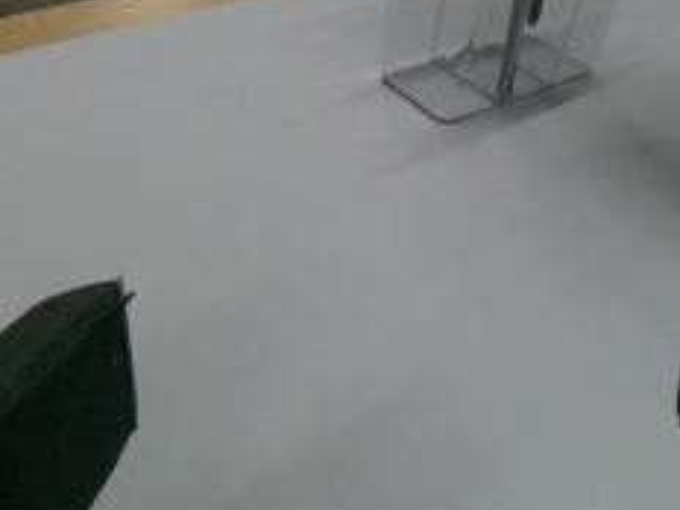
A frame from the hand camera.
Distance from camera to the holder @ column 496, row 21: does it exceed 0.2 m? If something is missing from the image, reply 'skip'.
yes
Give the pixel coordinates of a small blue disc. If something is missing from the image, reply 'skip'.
skip
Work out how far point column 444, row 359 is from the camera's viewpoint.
Its depth is about 0.228 m.
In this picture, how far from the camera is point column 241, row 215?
That's 0.278 m.
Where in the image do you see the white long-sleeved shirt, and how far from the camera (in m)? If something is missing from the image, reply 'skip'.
skip
